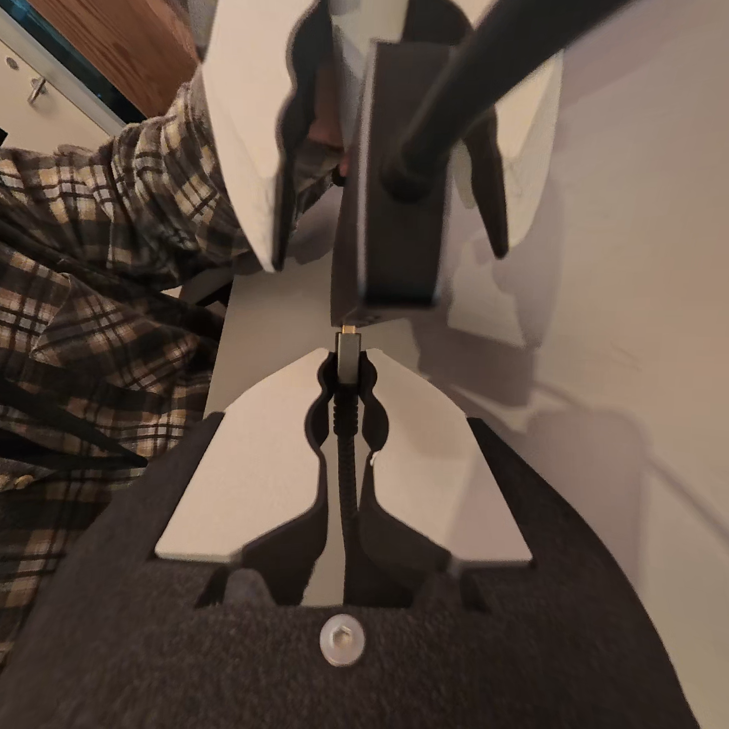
1. The grey USB plug seen at column 348, row 346 — depth? Report lengths in centimeters.
11.7 centimeters.
2. The surface at column 197, row 412 — depth? Report lengths in centimeters.
36.7 centimeters.
3. The surface at column 120, row 272 — depth? Report lengths in centimeters.
36.3 centimeters.
4. The surface at column 424, row 481 — depth? Report lengths in centimeters.
7.7 centimeters.
5. The surface at column 308, row 71 — depth? Report lengths in centimeters.
11.3 centimeters.
6. The surface at column 226, row 270 — depth? Report lengths in centimeters.
48.3 centimeters.
7. Looking at this photo, what's the depth of the surface at column 200, row 404? Report lengths in centimeters.
37.1 centimeters.
8. Please determine how far apart the grey USB plug seen at column 348, row 346 and the surface at column 308, row 71 are. Report lengths in centimeters.
8.1 centimeters.
